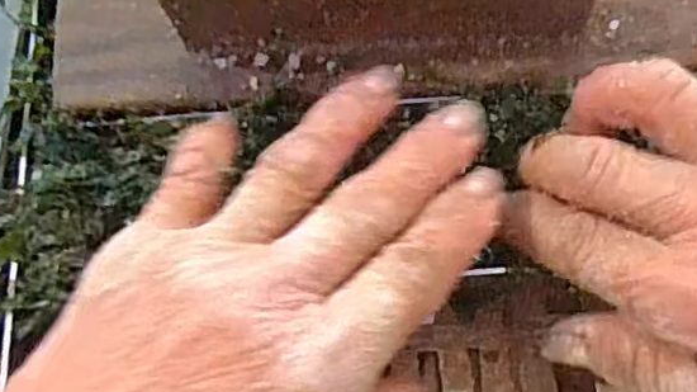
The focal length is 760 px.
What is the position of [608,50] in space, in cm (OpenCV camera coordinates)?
(8.8, -4.9, 24.8)

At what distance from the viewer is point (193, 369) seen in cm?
16.6

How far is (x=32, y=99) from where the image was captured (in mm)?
264

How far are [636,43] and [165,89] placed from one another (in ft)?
0.523

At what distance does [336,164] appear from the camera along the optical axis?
209mm

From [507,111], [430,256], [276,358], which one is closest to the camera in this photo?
[276,358]

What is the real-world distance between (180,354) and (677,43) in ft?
0.613

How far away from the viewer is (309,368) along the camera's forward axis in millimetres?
166

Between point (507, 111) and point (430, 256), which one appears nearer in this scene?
point (430, 256)

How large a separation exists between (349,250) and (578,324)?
80 millimetres

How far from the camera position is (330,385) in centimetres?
16.8

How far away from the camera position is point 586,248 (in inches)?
8.14

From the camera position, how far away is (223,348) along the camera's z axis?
0.167 meters

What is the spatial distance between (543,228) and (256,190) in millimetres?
84

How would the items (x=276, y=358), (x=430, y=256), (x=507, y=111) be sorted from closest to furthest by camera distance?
1. (x=276, y=358)
2. (x=430, y=256)
3. (x=507, y=111)

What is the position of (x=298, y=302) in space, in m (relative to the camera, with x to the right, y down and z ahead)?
(-0.011, 0.025, 0.177)

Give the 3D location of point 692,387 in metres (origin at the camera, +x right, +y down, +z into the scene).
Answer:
(0.093, 0.052, 0.196)

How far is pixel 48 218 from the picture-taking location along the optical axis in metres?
0.246

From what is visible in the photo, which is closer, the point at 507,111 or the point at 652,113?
the point at 652,113

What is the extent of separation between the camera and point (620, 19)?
248mm

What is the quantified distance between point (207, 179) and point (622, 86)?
11.7 centimetres

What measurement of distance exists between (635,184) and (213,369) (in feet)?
0.384
